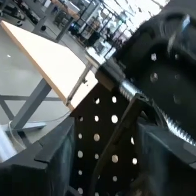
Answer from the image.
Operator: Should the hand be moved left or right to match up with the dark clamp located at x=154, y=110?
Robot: right
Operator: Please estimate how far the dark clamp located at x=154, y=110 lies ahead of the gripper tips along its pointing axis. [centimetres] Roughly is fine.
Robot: around 3 centimetres
